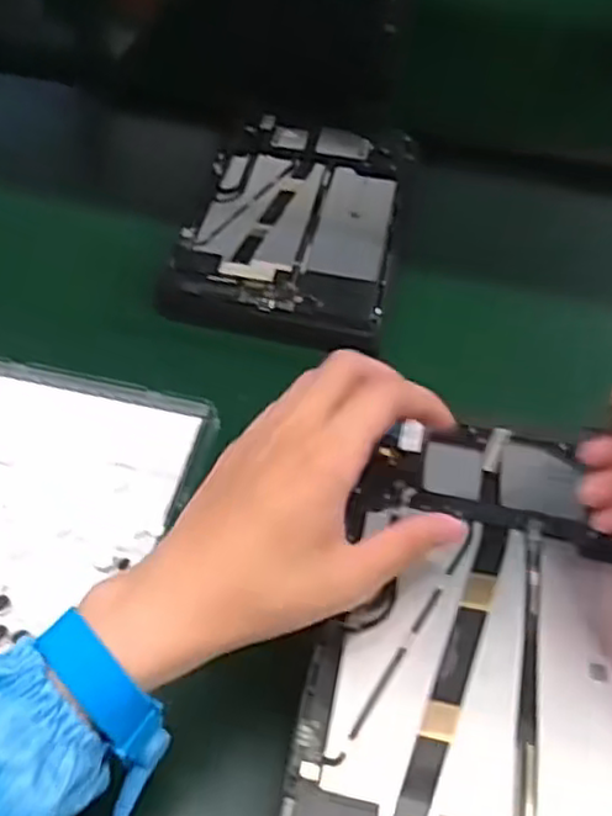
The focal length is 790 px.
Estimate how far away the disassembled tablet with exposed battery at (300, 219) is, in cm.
59.3
